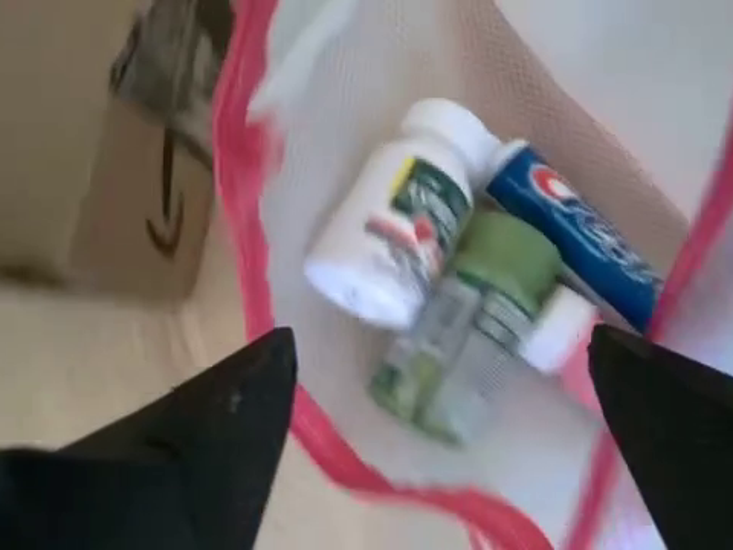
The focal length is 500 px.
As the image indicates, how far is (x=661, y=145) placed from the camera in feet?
0.832

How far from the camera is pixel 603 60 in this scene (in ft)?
0.869

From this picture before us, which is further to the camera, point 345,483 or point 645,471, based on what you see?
point 345,483

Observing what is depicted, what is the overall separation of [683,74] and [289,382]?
0.286m

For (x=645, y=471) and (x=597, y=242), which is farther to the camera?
(x=597, y=242)

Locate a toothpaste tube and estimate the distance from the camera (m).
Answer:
[576,229], 0.213 m

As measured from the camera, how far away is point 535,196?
0.216 metres

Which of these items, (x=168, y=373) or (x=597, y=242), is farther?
(x=168, y=373)

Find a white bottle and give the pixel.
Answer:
(384,214)

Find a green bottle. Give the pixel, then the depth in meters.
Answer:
(477, 306), 0.203 meters

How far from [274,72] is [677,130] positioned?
22.3cm

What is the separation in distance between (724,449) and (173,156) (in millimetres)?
229

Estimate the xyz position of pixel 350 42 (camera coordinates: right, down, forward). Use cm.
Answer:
(-0.9, -13.2, 27.9)

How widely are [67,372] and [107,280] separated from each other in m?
0.079

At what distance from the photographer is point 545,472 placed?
0.231 metres

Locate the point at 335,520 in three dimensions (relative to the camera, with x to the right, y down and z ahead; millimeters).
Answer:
(-15, 117, 237)

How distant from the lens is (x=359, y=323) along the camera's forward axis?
252 millimetres

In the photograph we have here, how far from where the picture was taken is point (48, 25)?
166 mm

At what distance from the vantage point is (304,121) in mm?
274

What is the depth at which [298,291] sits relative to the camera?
10.14 inches
